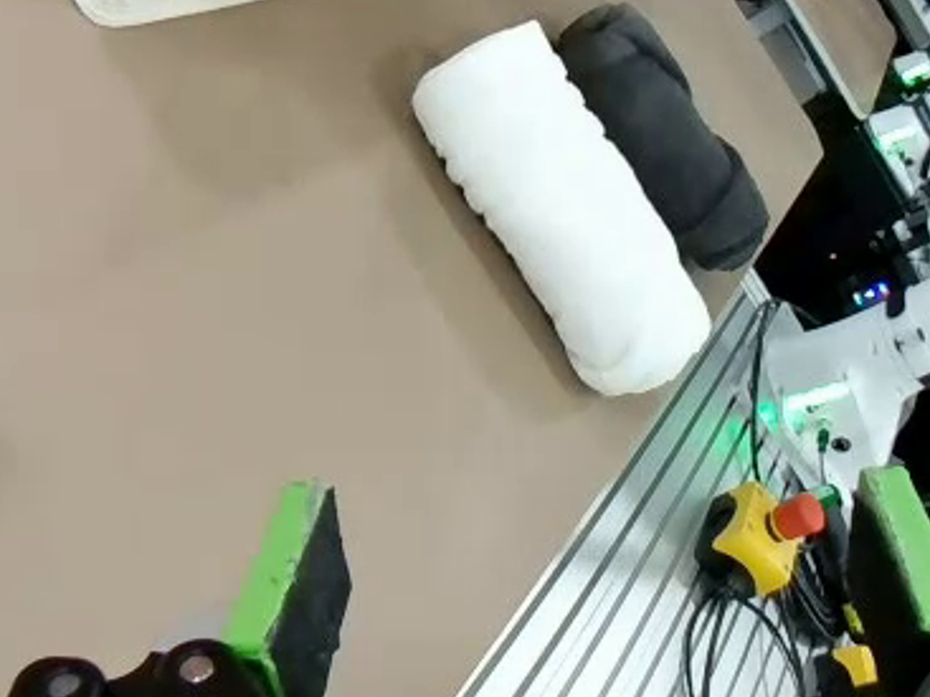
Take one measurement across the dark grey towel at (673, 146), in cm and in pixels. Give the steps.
Physical span ≈ 21.8 cm
Edges: (588, 10), (747, 264)
Span in the image = √((747 - 588)² + (264 - 10)²) = 300 px
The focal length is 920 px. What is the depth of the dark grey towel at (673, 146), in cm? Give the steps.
Depth = focal length × physical span / span in the image = 920 × 21.8 / 300 = 66.9 cm
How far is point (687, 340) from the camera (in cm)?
49.8
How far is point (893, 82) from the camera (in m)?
2.502
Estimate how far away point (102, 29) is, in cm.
35.9
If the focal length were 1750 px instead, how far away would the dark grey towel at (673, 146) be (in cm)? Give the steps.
Depth = focal length × physical span / span in the image = 1750 × 21.8 / 300 = 127.2 cm
